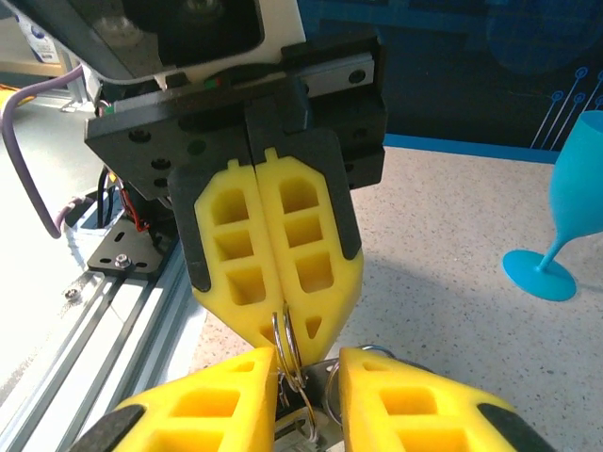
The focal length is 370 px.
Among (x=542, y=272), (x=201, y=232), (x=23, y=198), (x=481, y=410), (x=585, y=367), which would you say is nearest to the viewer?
(x=481, y=410)

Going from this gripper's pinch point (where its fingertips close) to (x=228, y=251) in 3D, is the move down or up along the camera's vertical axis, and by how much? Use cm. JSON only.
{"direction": "up", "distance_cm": 2.8}

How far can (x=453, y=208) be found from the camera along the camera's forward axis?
48.6 centimetres

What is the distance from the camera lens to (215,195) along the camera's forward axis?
0.109 meters

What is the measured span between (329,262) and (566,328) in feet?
1.145

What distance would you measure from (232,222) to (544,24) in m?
0.659

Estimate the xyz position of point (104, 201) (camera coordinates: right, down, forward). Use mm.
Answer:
(-232, -34, 429)

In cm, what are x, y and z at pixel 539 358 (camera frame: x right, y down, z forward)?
(20.4, 11.1, 31.5)

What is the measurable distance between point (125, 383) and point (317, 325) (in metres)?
0.234

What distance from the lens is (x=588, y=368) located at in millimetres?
312

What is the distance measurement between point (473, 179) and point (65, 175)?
22.59 inches

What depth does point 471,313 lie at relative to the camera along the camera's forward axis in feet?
1.147

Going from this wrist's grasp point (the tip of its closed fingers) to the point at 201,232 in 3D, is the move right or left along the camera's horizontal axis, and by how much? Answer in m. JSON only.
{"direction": "left", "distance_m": 0.031}

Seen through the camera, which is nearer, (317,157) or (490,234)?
(317,157)

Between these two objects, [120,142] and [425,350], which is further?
[425,350]

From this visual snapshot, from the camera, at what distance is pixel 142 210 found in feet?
1.240

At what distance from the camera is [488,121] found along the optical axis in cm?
65.2

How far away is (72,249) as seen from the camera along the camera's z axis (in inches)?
14.62

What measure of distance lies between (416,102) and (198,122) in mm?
603

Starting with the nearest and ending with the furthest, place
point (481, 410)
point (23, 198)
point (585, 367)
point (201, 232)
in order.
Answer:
1. point (481, 410)
2. point (201, 232)
3. point (585, 367)
4. point (23, 198)

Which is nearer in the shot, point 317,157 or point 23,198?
point 317,157

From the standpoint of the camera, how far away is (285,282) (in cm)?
10.4

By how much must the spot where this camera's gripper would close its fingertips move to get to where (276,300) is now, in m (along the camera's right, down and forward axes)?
(-0.009, -0.015, 0.010)

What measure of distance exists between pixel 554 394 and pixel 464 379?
0.071 meters

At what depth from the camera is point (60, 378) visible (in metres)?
0.269

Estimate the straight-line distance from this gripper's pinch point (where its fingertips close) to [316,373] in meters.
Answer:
0.011

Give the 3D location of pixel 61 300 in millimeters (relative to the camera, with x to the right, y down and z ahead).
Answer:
(-212, 63, 322)
